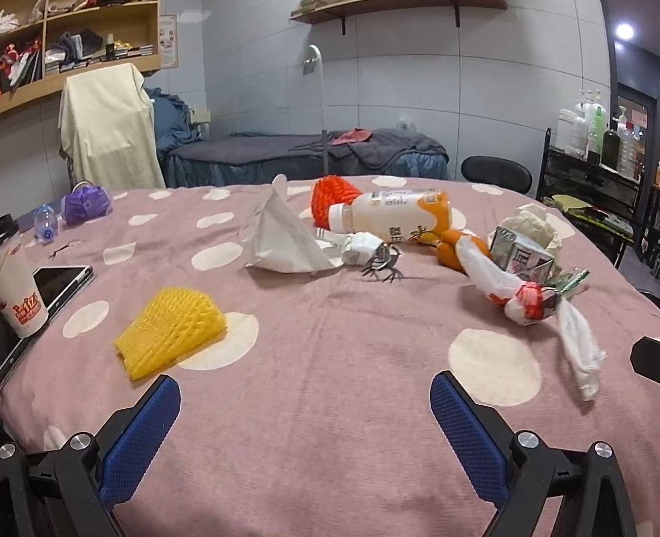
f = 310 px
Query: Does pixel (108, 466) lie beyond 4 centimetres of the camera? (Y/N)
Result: Y
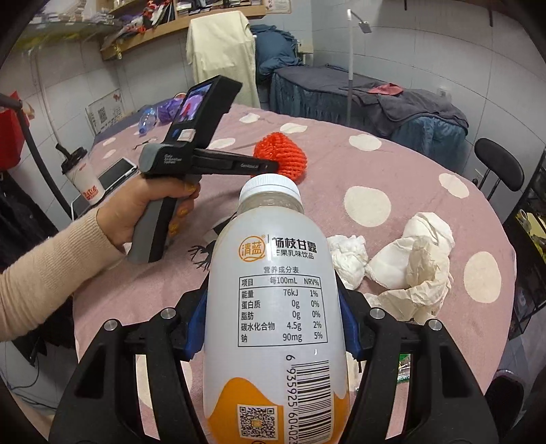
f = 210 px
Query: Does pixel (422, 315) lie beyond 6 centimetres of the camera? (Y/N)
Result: Y
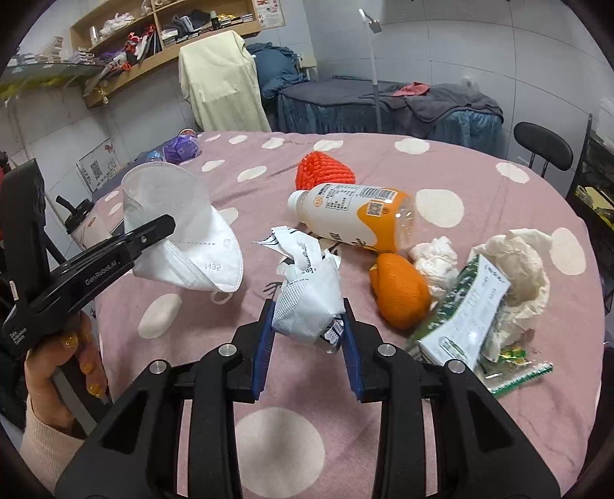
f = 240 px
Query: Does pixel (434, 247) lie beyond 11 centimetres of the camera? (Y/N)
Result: Y
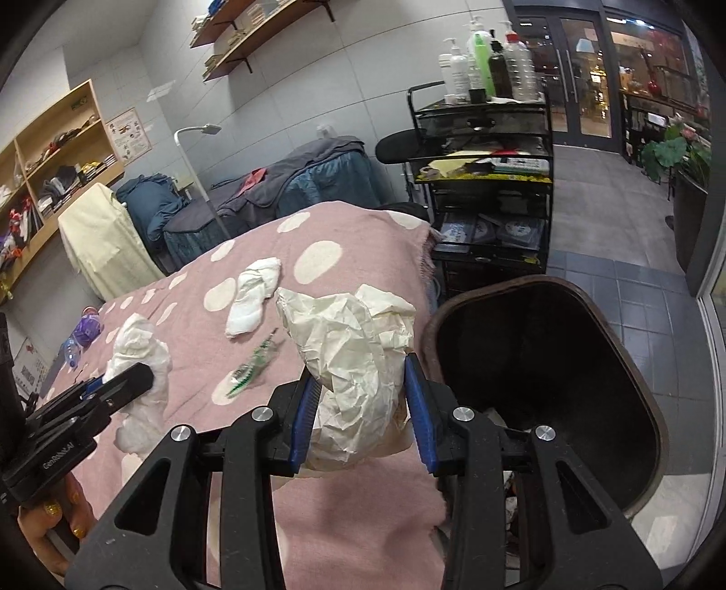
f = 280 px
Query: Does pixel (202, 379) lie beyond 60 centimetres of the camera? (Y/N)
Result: N
